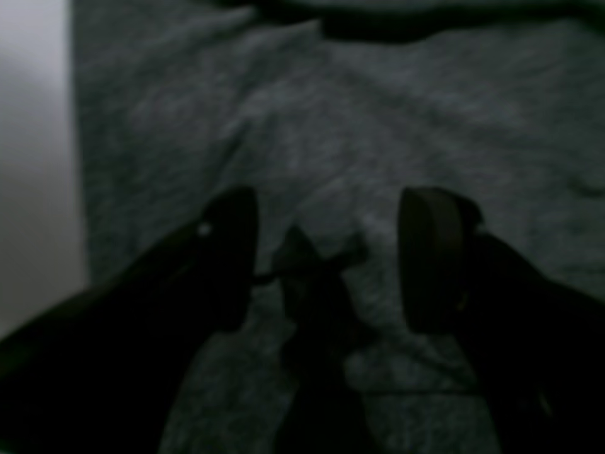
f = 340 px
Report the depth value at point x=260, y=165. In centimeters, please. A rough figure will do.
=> 14 centimetres
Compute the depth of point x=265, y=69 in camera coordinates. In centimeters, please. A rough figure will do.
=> 15 centimetres
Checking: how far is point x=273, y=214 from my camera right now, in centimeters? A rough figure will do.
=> 14 centimetres
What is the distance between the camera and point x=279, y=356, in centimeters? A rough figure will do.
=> 14 centimetres
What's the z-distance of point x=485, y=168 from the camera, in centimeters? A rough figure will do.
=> 13 centimetres
